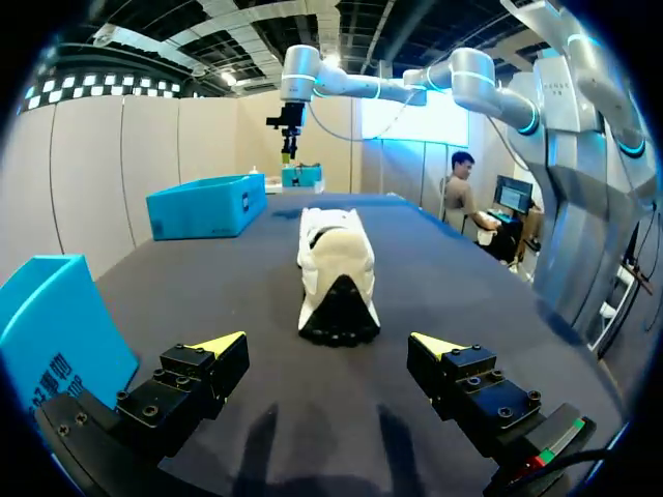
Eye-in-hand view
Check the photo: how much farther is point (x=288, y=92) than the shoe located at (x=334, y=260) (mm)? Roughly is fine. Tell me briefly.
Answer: By about 275 millimetres.
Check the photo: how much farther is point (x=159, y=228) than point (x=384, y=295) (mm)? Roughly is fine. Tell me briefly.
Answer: By about 184 millimetres.
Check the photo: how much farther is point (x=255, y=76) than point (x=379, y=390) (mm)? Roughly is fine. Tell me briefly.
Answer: By about 4456 millimetres.
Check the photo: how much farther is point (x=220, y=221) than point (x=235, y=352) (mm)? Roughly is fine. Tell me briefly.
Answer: By about 413 millimetres.
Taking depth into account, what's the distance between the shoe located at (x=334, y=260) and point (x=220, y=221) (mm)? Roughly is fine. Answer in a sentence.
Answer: It comes to 420 millimetres.
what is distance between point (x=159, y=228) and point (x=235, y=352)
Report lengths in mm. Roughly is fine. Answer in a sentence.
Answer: I'd say 619 millimetres.
